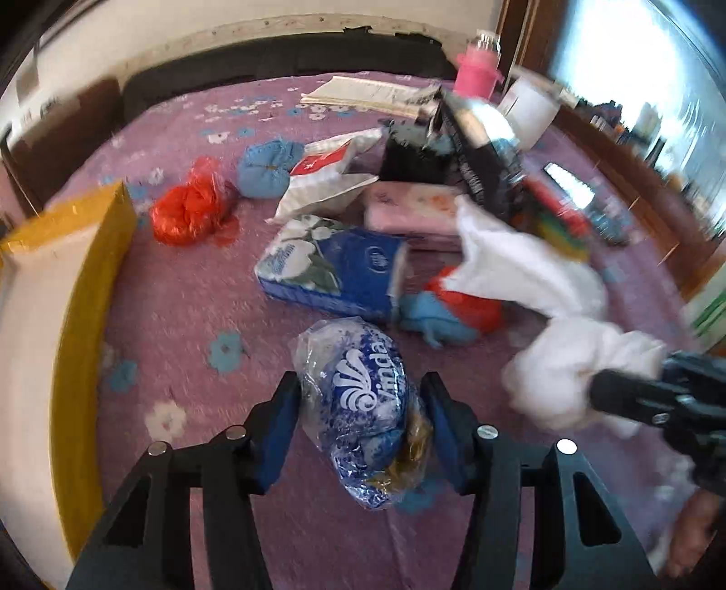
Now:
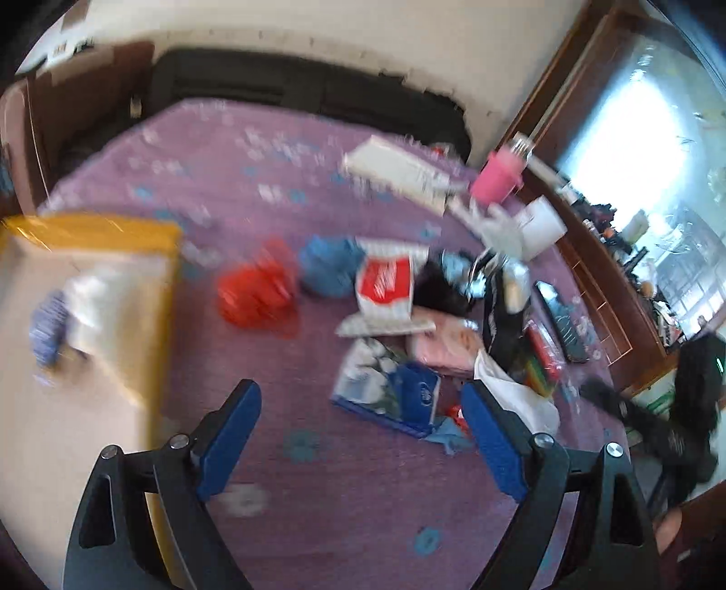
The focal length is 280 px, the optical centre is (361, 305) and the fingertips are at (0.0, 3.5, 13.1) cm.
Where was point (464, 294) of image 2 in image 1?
[419, 148]
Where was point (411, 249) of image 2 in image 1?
[362, 133]
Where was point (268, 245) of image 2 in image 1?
[196, 163]
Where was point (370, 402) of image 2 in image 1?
[293, 275]
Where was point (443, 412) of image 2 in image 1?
[420, 289]
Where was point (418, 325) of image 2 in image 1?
[356, 183]
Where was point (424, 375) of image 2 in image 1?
[377, 240]
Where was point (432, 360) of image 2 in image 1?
[391, 225]
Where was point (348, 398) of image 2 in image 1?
[268, 277]
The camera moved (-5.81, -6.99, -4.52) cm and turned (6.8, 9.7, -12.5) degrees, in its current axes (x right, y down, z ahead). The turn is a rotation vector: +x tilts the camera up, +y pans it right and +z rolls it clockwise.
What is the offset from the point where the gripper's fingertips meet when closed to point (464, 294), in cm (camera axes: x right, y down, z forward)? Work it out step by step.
In image 1: (419, 148)
Lens distortion: too large to triangulate
Estimated depth ~ 23.2 cm
Right of the camera ~ 9.0 cm
Down from the camera ~ -1.0 cm
Offset = (right, down, depth) - fingertips = (9.0, -1.0, 23.2) - (0.0, 3.5, 13.1) = (9.0, -4.5, 10.1) cm
Between the fingers? no
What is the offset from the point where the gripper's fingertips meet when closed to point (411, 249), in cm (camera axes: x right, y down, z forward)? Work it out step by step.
In image 1: (362, 133)
Lens distortion: too large to triangulate
Estimated depth ~ 27.5 cm
Right of the camera ~ 5.1 cm
Down from the camera ~ -5.6 cm
Offset = (right, down, depth) - fingertips = (5.1, -5.6, 27.5) - (0.0, 3.5, 13.1) = (5.1, -9.1, 14.4) cm
Between the fingers? no
